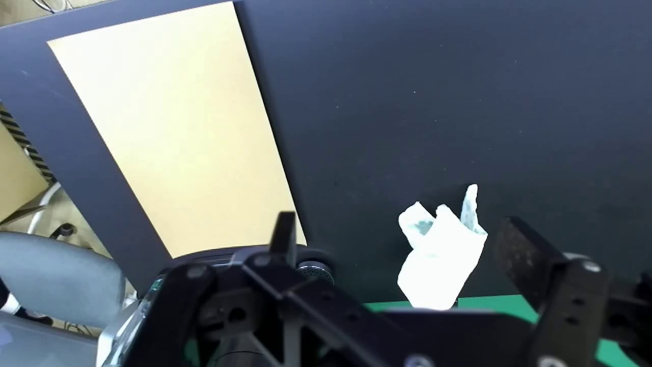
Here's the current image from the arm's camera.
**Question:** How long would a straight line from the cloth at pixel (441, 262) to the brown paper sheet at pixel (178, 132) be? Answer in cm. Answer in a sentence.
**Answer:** The segment joining the cloth at pixel (441, 262) and the brown paper sheet at pixel (178, 132) has a length of 48.1 cm.

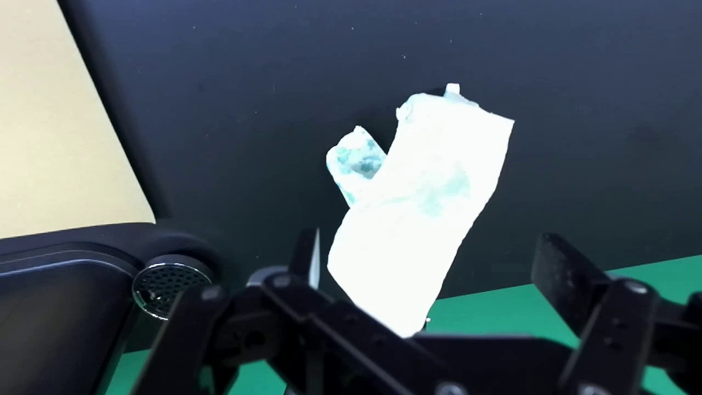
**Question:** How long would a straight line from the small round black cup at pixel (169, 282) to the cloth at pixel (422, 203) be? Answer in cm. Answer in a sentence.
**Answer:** The segment joining the small round black cup at pixel (169, 282) and the cloth at pixel (422, 203) has a length of 31.8 cm.

